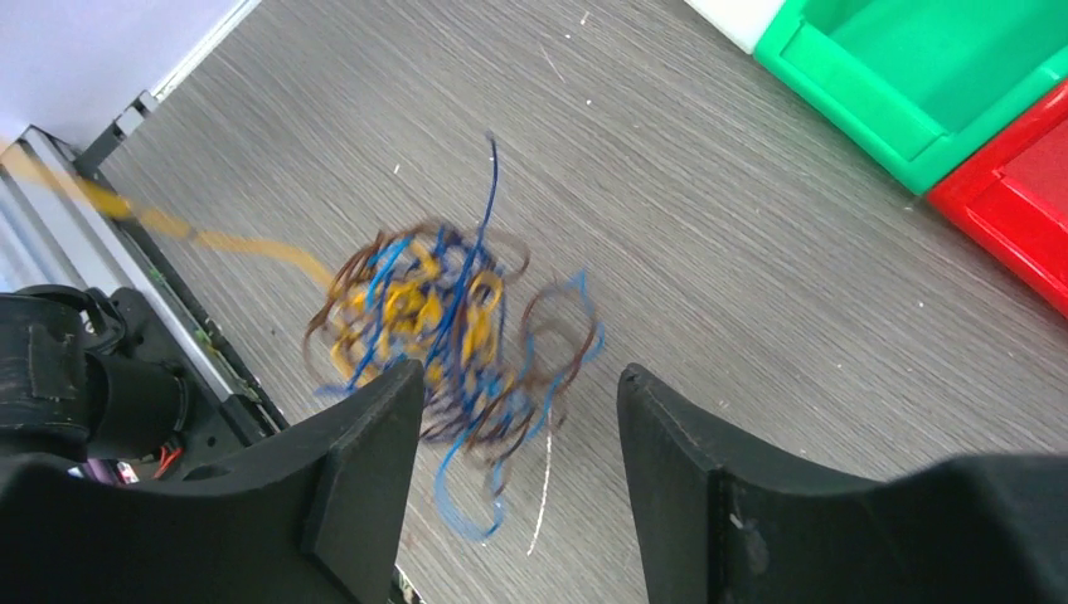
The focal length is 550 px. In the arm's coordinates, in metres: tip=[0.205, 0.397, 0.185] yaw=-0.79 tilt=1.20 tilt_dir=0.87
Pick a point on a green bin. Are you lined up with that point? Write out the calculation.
Green bin: pixel (921, 72)
Spot straight below the gripper: (591, 430)
Offset right in the picture ≈ 0.200 m
Offset up in the picture ≈ 0.196 m
Picture right, in the arm's axes = (cos(yaw), sin(yaw)) = (cos(-0.79), sin(-0.79)) = (0.704, -0.710)
Picture up, in the arm's axes = (-sin(yaw), cos(yaw)) = (0.710, 0.704)
Move = offset right × picture right + offset up × picture up = 0.200 × (0.704, -0.710) + 0.196 × (0.710, 0.704) = (0.280, -0.004) m
New position = tip + move = (0.205, 0.397) + (0.280, -0.004) = (0.485, 0.393) m
Length of the move = √(0.280² + (-0.004)²) = 0.280 m
Lined up (within 0.02 m)? 0.280 ≥ 0.02, so no
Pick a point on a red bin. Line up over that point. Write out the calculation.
Red bin: pixel (999, 195)
Spot straight below the gripper: (591, 430)
Offset right in the picture ≈ 0.198 m
Offset up in the picture ≈ 0.096 m
Picture right, in the arm's axes = (cos(yaw), sin(yaw)) = (cos(-0.79), sin(-0.79)) = (0.704, -0.710)
Picture up, in the arm's axes = (-sin(yaw), cos(yaw)) = (0.710, 0.704)
Move = offset right × picture right + offset up × picture up = 0.198 × (0.704, -0.710) + 0.096 × (0.710, 0.704) = (0.208, -0.073) m
New position = tip + move = (0.205, 0.397) + (0.208, -0.073) = (0.413, 0.324) m
Length of the move = √(0.208² + (-0.073)²) = 0.220 m
Already lined up (within 0.02 m)? 0.220 ≥ 0.02, so no
